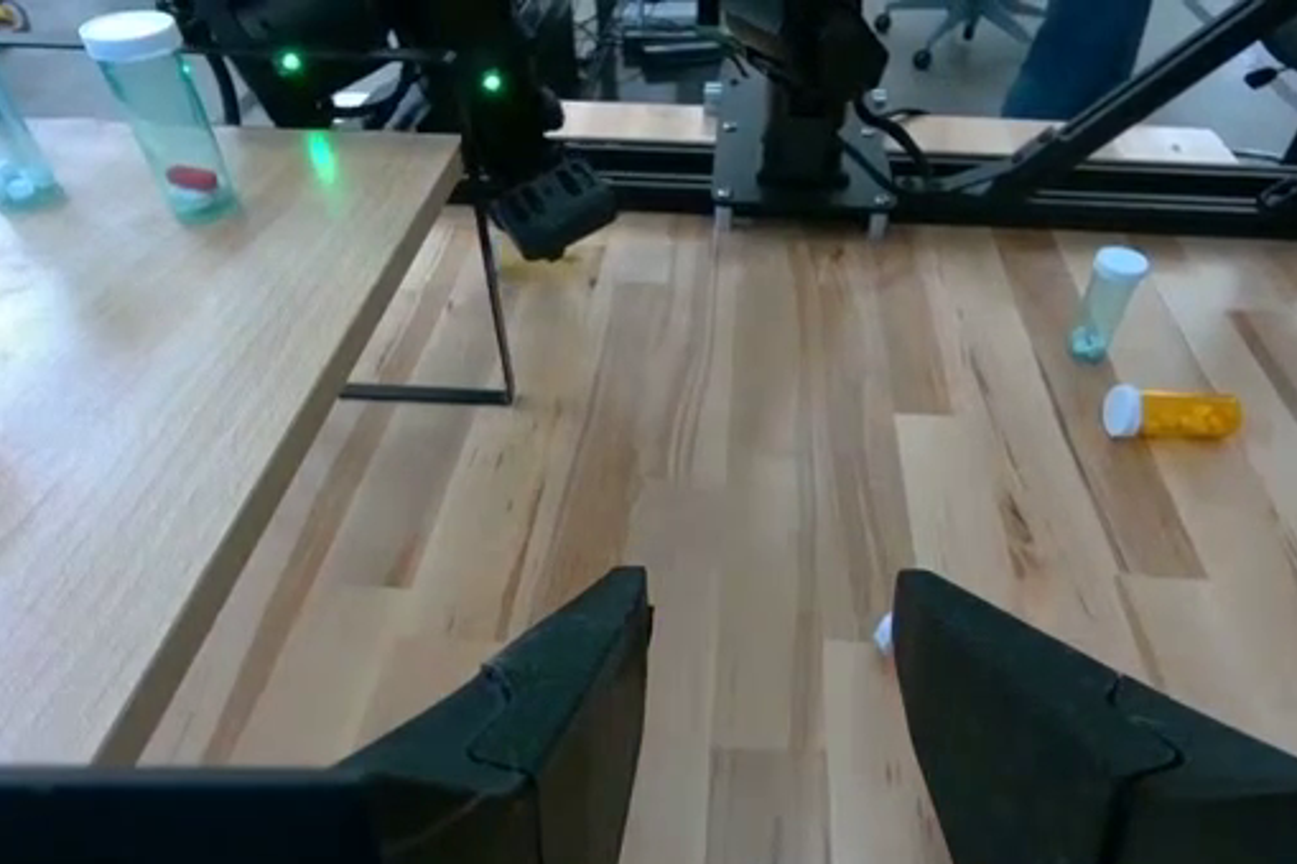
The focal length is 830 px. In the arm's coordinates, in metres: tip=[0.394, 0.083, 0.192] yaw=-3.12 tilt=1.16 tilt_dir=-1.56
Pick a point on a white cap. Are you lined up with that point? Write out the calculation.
White cap: pixel (131, 36)
Where the gripper would land if lowered straight down: below the image
Error right in the image ≈ -0.186 m
Error up in the image ≈ 0.205 m
Image right, in the arm's axes = (cos(yaw), sin(yaw)) = (cos(-3.12), sin(-3.12)) = (-1.000, -0.022)
Image up, in the arm's axes = (-sin(yaw), cos(yaw)) = (0.022, -1.000)
Move = error right × image right + error up × image up = -0.186 × (-1.000, -0.022) + 0.205 × (0.022, -1.000) = (0.191, -0.201) m
Target = tip + move = (0.394, 0.083) + (0.191, -0.201) = (0.585, -0.118) m
Distance to move = √(0.191² + (-0.201)²) = 0.277 m
Lined up (within 0.02 m)? 0.277 ≥ 0.02, so no
